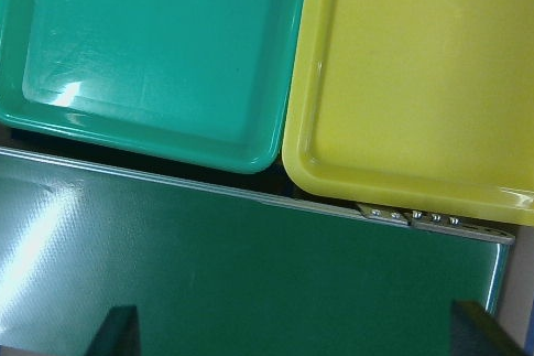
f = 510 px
Compared with the jaws, the yellow tray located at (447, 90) is off to the right.
The approach-axis offset between the TCP and the yellow tray is 28.6 centimeters.
In the wrist camera image, the vertical offset of the yellow tray from the gripper's pointing line is 6.0 centimeters up.
